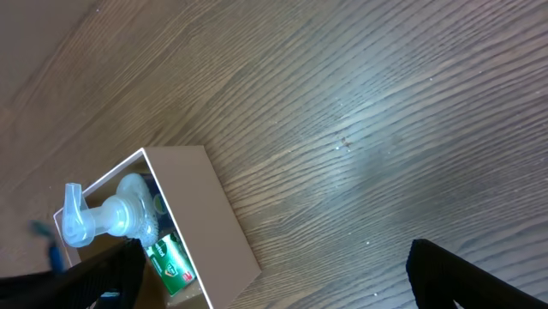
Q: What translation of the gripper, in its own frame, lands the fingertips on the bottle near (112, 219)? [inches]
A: It's 6.2 inches left, 4.0 inches down and 5.8 inches forward.
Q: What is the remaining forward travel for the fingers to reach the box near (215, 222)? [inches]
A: 7.6 inches from the fingertips.
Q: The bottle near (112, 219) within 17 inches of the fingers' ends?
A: yep
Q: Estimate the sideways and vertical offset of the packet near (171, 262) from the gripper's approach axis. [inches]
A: It's 5.5 inches left and 8.9 inches down.
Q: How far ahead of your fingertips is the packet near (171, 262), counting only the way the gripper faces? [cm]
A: About 21.5 centimetres, forward only.
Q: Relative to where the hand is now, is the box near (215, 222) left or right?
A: Left, judging by the image.
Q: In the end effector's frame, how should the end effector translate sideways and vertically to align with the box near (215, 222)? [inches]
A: The sideways and vertical offset from the gripper's axis to the box near (215, 222) is 2.7 inches left and 5.5 inches down.
